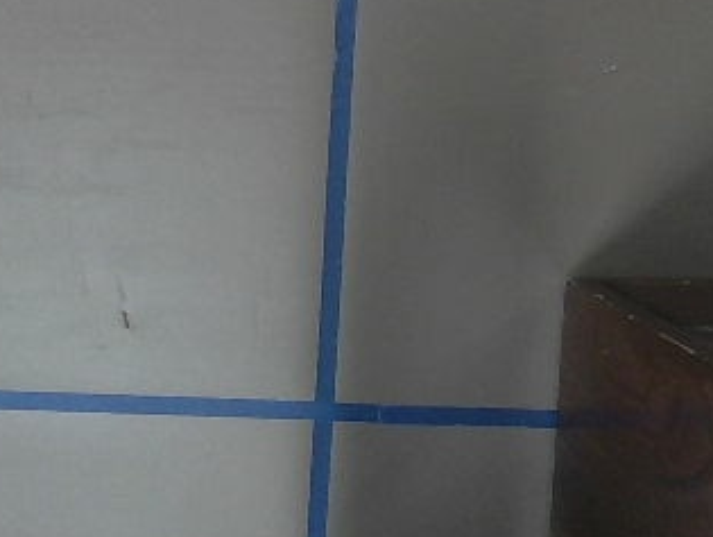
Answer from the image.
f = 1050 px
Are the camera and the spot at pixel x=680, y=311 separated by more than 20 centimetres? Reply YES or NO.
YES

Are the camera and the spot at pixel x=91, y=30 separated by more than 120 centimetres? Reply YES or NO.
NO

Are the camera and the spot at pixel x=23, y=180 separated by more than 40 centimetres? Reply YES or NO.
YES

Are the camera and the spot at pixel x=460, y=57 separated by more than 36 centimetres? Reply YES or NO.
YES

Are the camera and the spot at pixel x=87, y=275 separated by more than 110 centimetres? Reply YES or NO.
NO

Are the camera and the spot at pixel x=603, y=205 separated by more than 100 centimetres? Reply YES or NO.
NO

